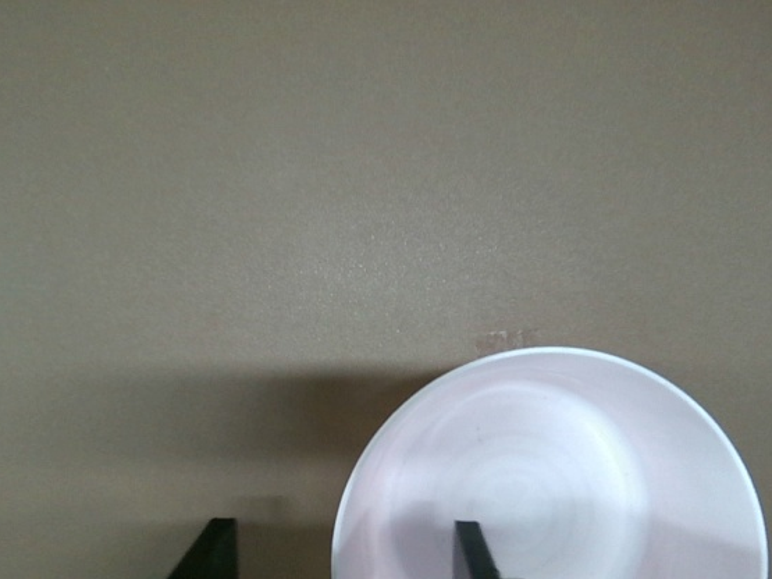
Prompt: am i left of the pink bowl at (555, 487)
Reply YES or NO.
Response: YES

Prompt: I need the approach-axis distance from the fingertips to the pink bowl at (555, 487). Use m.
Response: 0.025 metres along the approach axis.

